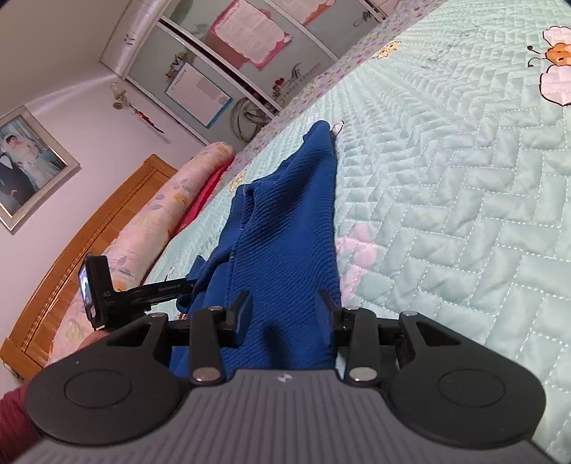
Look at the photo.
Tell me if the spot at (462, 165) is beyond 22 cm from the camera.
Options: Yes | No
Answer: No
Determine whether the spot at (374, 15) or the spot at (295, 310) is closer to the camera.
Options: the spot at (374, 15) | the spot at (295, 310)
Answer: the spot at (295, 310)
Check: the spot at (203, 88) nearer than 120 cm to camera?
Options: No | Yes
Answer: No
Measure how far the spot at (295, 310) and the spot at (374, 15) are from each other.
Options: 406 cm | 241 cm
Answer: 241 cm
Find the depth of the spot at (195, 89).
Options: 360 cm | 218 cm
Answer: 218 cm
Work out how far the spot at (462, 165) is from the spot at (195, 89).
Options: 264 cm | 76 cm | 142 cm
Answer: 264 cm
